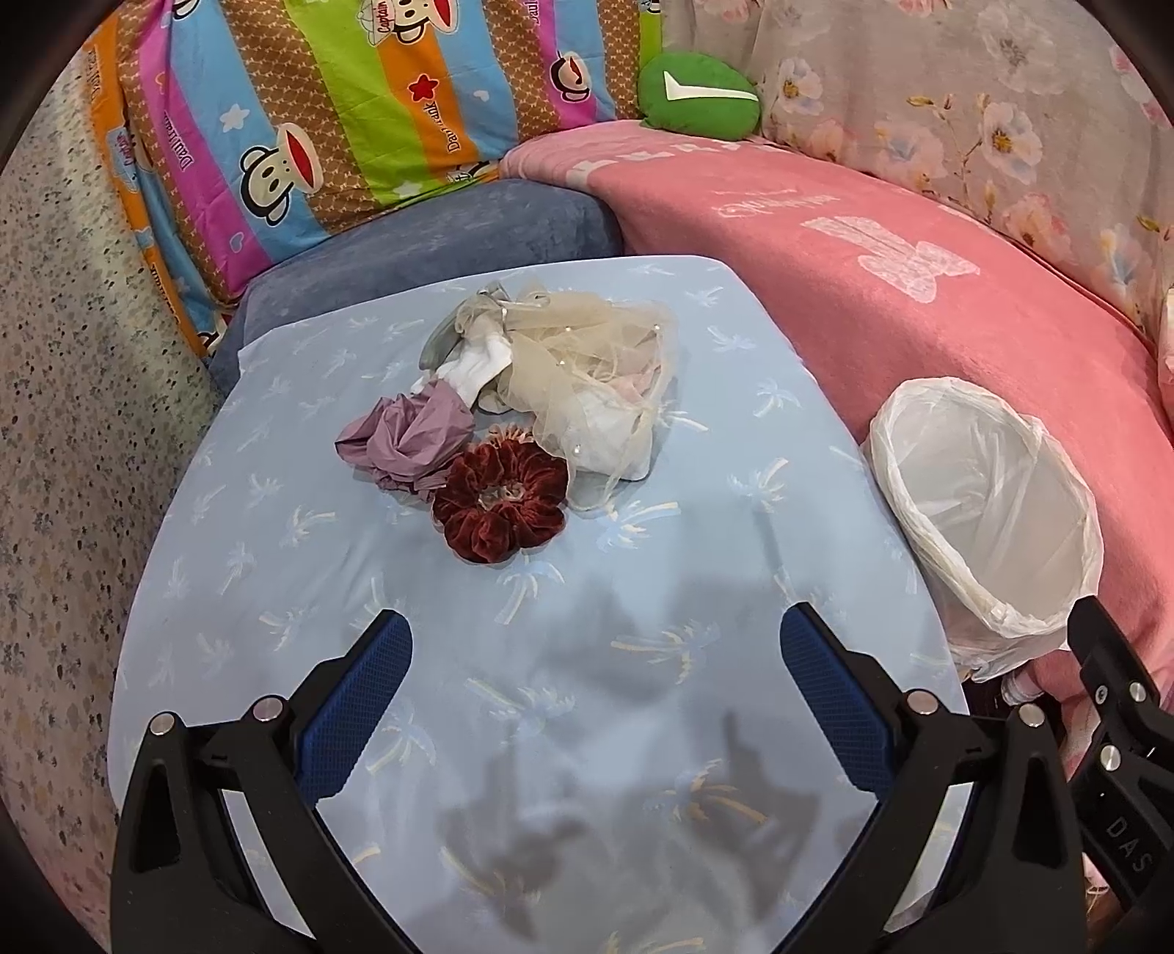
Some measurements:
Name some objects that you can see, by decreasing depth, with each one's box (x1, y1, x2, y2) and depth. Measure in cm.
- blue gray cushion: [211, 180, 623, 393]; 70.4 cm
- beige organza scrunchie: [485, 288, 677, 510]; 29.0 cm
- mauve fabric scrunchie: [335, 380, 473, 493]; 27.1 cm

